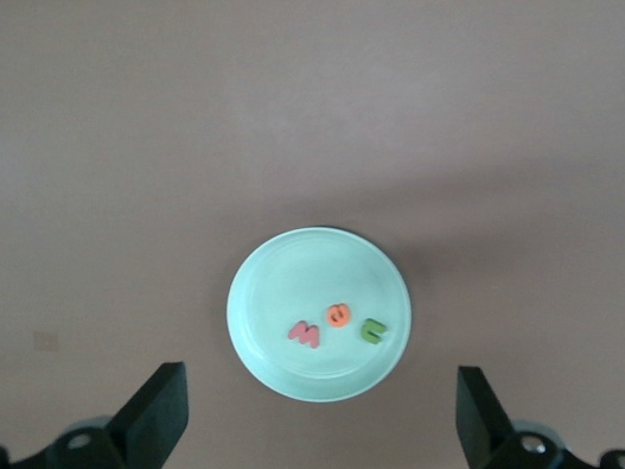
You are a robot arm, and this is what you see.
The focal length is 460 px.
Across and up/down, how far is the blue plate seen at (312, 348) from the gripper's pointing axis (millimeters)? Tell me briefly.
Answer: It's 36 millimeters left and 140 millimeters down.
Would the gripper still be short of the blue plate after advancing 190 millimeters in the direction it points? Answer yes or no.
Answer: yes
